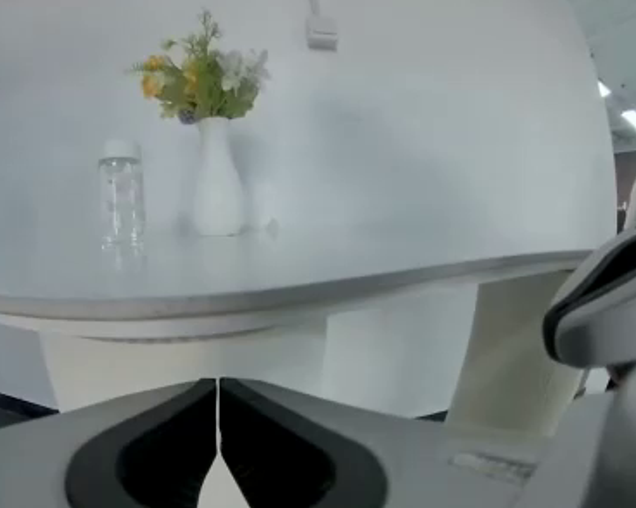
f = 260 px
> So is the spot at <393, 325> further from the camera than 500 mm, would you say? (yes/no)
yes
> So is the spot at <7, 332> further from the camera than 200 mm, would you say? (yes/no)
yes
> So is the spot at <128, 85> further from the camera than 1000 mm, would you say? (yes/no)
no
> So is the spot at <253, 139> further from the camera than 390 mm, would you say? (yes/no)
yes
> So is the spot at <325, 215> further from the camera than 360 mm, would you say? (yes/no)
yes
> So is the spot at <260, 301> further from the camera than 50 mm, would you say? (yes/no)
yes
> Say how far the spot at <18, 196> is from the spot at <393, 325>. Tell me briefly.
Roughly 1295 mm in a straight line.
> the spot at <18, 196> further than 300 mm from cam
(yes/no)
yes
